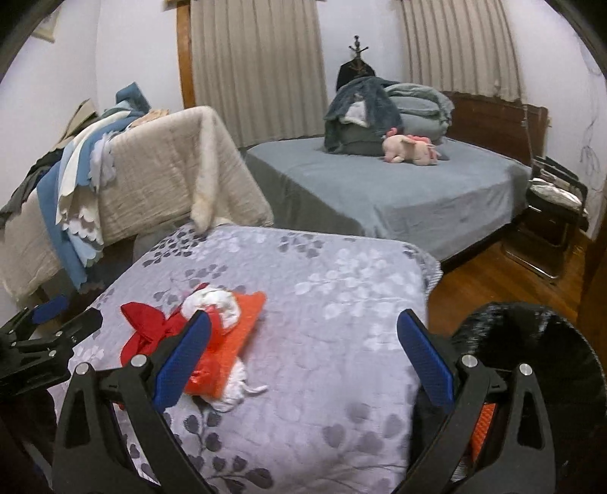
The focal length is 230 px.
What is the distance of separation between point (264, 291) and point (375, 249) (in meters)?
0.198

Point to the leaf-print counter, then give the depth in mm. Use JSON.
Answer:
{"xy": [342, 274], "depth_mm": 353}

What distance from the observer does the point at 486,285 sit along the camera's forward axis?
89.9 centimetres

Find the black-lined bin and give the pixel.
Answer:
[531, 342]

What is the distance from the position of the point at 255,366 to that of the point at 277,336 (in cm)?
4.9

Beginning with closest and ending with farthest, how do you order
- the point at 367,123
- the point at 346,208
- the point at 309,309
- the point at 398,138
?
the point at 309,309 → the point at 346,208 → the point at 398,138 → the point at 367,123

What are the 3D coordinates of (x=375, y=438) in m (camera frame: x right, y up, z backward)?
(0.063, -0.170, -0.151)

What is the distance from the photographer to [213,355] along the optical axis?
0.606 ft

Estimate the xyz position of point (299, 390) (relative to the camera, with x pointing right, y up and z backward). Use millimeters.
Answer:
(-5, -144, -207)

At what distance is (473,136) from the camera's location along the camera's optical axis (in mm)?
1677

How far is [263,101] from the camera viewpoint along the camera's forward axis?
2.099 m

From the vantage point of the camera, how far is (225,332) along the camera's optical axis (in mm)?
214

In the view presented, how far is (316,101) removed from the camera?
231.4 cm

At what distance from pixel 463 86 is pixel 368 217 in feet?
7.479

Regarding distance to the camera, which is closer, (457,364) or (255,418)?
(457,364)

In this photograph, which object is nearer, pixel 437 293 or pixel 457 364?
pixel 457 364

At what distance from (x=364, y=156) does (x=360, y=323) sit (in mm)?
1293

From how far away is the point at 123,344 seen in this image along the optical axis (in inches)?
9.91

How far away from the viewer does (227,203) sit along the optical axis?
62.1 centimetres
